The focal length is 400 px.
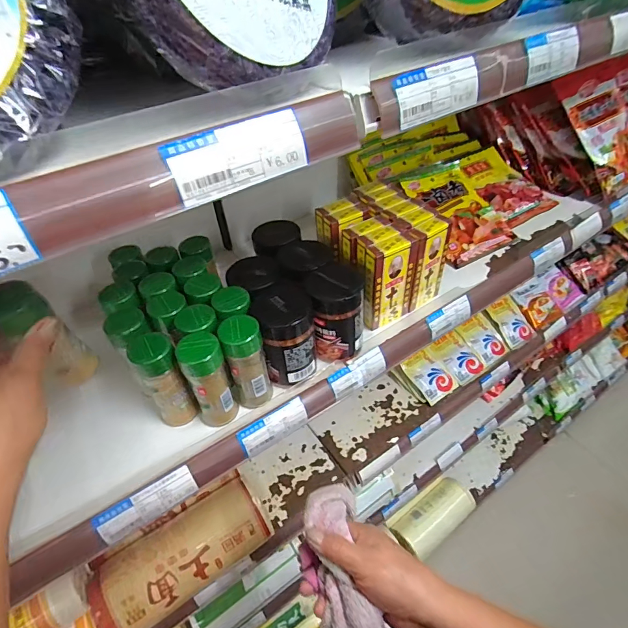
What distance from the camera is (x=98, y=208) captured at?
0.719ft

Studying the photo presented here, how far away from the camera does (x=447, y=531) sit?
1.106 m

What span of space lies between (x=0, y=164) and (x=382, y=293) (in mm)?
376

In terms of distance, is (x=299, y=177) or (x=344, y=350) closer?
(x=344, y=350)

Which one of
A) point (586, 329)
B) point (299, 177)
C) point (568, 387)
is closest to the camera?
point (299, 177)

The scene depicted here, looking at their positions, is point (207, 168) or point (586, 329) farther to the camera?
point (586, 329)

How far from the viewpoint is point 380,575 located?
0.359 metres

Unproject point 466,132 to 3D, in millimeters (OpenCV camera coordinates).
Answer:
(316, -375, 835)

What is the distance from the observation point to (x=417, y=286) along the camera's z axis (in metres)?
0.517

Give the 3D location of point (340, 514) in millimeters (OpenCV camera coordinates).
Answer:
(28, 205, 413)

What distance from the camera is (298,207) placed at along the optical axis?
0.736 m

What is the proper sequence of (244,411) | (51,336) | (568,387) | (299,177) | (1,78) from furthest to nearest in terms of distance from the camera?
1. (568,387)
2. (299,177)
3. (244,411)
4. (51,336)
5. (1,78)

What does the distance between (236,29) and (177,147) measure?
0.249ft

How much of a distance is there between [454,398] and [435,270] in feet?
1.226

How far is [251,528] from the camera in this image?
22.45 inches

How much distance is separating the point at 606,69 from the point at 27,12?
92.2 cm

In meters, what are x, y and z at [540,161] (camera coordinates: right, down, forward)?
(0.420, -0.283, 0.747)

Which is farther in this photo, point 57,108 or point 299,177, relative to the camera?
point 299,177

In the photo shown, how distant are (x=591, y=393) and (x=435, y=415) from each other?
1175 millimetres

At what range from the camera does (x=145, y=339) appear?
0.385 metres

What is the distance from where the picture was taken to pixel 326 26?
292mm

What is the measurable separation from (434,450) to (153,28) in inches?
40.47

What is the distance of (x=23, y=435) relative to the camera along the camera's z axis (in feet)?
0.895
